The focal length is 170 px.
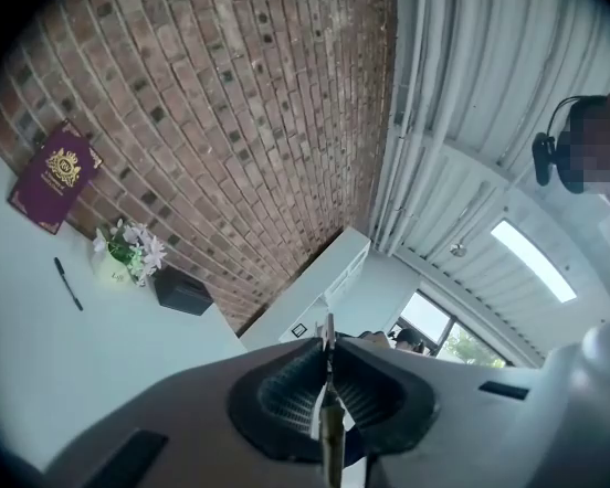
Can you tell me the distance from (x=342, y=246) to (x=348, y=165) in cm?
68.9

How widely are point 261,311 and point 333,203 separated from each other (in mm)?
1094

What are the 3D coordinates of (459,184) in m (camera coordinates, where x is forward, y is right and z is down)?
(1.248, 1.549, -0.641)

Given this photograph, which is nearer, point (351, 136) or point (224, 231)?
point (224, 231)

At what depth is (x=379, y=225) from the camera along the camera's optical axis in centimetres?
214.6

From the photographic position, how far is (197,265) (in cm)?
70.6

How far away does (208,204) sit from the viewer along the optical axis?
1.997 ft

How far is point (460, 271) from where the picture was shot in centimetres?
185.8

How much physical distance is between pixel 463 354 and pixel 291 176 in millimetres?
3702

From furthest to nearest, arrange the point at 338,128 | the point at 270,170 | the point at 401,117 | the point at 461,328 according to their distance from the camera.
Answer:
the point at 461,328 > the point at 401,117 > the point at 338,128 > the point at 270,170

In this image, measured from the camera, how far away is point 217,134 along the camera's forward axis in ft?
1.593

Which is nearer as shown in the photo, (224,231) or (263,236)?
(224,231)

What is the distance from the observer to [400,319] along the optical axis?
227.9cm

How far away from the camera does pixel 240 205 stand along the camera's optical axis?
71.8cm

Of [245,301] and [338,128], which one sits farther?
[245,301]

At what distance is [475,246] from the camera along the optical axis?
144.4cm

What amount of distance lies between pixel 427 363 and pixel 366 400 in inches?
1.50

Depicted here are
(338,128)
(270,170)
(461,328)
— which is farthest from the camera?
(461,328)

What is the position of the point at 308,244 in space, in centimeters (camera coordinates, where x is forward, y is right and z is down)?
(133.9, 3.0, 0.4)

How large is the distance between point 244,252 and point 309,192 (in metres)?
0.513

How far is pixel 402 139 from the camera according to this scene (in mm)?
1113

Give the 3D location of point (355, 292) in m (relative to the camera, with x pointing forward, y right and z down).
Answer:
(2.380, 0.755, 0.731)

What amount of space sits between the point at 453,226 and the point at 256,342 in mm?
2475
